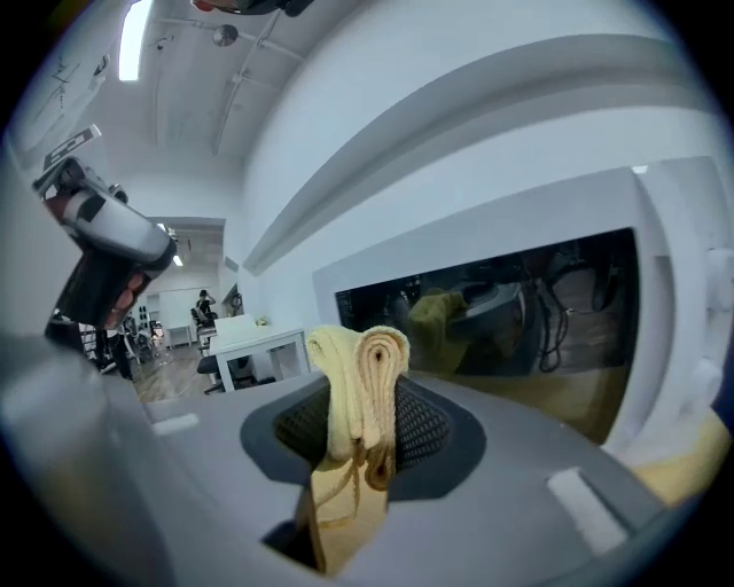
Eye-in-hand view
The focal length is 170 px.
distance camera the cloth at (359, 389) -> about 8.6 centimeters
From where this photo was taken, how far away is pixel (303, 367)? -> about 112.8 centimeters
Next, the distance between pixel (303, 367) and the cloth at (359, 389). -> about 124.2 centimeters
